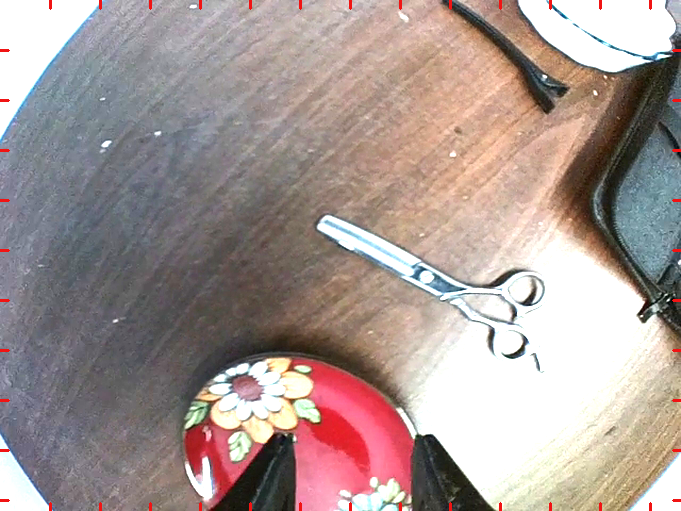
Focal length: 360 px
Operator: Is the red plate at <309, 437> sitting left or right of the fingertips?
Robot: Left.
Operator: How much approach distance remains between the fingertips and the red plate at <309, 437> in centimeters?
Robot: About 8.0cm.
